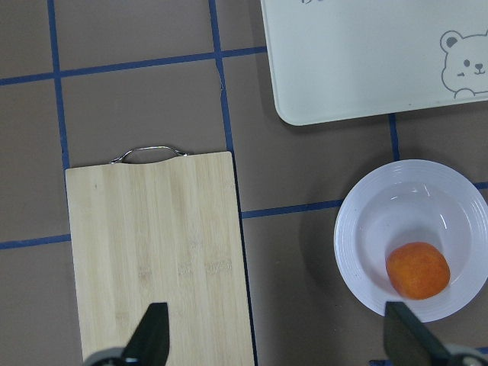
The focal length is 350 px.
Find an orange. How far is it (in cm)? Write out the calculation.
Position in the image: (417, 268)
Edge pixels: (390, 281), (445, 259)
Size in pixels = sqrt((445 - 390)^2 + (281 - 259)^2) = 59 px
True size: about 7.3 cm
Distance = focal length * true size / size in pixels = 350 * 7.3 / 59 = 43.3 cm
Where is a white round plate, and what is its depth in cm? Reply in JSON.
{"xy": [409, 201], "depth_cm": 50.4}
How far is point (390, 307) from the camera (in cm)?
14.0
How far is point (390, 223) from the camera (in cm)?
50.9
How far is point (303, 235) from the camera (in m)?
0.51
